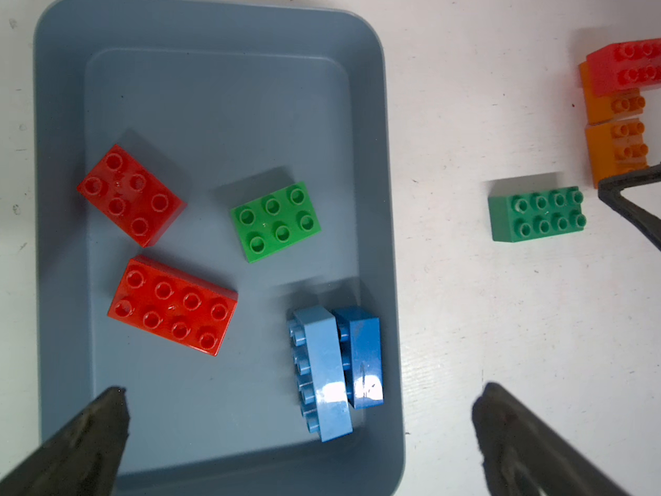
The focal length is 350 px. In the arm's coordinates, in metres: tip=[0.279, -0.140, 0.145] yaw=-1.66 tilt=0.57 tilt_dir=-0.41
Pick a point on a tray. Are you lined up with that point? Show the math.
Tray: at (239, 95)
Spot straight below the gripper: (263, 300)
Offset right in the image ≈ -0.017 m
Offset up in the image ≈ 0.125 m
Image right, in the arm's axes = (cos(yaw), sin(yaw)) = (cos(-1.66), sin(-1.66)) = (-0.089, -0.996)
Image up, in the arm's axes = (-sin(yaw), cos(yaw)) = (0.996, -0.089)
Move = offset right * image right + offset up * image up = -0.017 * (-0.089, -0.996) + 0.125 * (0.996, -0.089) = (0.126, 0.006) m
Target = tip + move = (0.279, -0.140) + (0.126, 0.006) = (0.405, -0.134) m
Length of the move = sqrt(0.126^2 + 0.006^2) = 0.126 m
Lined up (within 0.02 m)? 0.126 >= 0.02, so no
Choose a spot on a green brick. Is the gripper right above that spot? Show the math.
Green brick: at (274, 222)
Spot straight below the gripper: (263, 300)
Offset right in the image ≈ 0.004 m
Offset up in the image ≈ 0.048 m
Image right, in the arm's axes = (cos(yaw), sin(yaw)) = (cos(-1.66), sin(-1.66)) = (-0.089, -0.996)
Image up, in the arm's axes = (-sin(yaw), cos(yaw)) = (0.996, -0.089)
Move = offset right * image right + offset up * image up = 0.004 * (-0.089, -0.996) + 0.048 * (0.996, -0.089) = (0.047, -0.008) m
Target = tip + move = (0.279, -0.140) + (0.047, -0.008) = (0.326, -0.148) m
Length of the move = sqrt(0.047^2 + (-0.008)^2) = 0.048 m
Lined up (within 0.02 m)? 0.048 >= 0.02, so no
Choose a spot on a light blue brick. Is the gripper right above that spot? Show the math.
Light blue brick: at (312, 324)
Spot straight below the gripper: (263, 300)
Offset right in the image ≈ 0.025 m
Offset up in the image ≈ -0.008 m
Image right, in the arm's axes = (cos(yaw), sin(yaw)) = (cos(-1.66), sin(-1.66)) = (-0.089, -0.996)
Image up, in the arm's axes = (-sin(yaw), cos(yaw)) = (0.996, -0.089)
Move = offset right * image right + offset up * image up = 0.025 * (-0.089, -0.996) + (-0.008) * (0.996, -0.089) = (-0.010, -0.024) m
Target = tip + move = (0.279, -0.140) + (-0.010, -0.024) = (0.269, -0.164) m
Length of the move = sqrt((-0.010)^2 + (-0.024)^2) = 0.026 m
Lined up (within 0.02 m)? 0.026 >= 0.02, so no
